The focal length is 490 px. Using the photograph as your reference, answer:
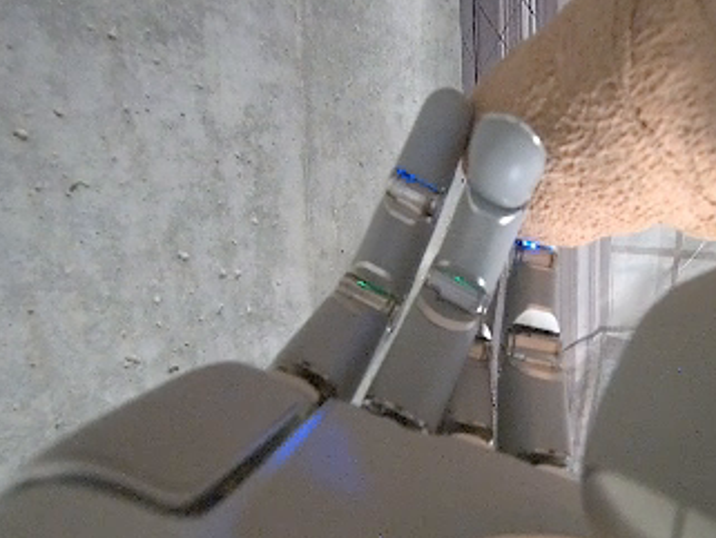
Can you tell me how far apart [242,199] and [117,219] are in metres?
0.12

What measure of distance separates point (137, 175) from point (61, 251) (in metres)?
0.08

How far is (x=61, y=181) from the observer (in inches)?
17.28

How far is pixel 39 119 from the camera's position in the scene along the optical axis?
426 millimetres

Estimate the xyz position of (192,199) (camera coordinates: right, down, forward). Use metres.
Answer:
(-0.138, -0.054, 0.513)

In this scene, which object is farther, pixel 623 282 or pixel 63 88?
pixel 623 282

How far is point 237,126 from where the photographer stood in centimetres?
54.0

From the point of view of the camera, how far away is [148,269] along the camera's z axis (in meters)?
0.49

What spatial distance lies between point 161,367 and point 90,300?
0.265ft

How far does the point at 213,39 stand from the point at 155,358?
0.27 metres

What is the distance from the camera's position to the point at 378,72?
2.245 feet

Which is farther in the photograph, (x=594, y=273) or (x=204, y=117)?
(x=594, y=273)

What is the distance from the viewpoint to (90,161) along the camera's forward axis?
17.73 inches

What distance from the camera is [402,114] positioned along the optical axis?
0.73 metres

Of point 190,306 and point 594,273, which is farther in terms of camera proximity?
point 594,273

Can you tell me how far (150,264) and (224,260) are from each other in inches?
2.73

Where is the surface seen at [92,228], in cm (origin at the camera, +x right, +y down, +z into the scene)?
(-19.1, -2.5, 45.5)

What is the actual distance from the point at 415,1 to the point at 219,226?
0.42m

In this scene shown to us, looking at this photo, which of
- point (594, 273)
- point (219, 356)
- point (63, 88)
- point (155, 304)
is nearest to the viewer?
point (63, 88)

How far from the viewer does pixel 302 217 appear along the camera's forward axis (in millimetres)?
613

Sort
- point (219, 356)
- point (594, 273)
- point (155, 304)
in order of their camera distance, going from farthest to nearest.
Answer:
point (594, 273), point (219, 356), point (155, 304)

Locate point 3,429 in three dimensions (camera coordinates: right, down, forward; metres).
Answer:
(-0.238, 0.108, 0.425)

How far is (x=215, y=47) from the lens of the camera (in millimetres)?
516
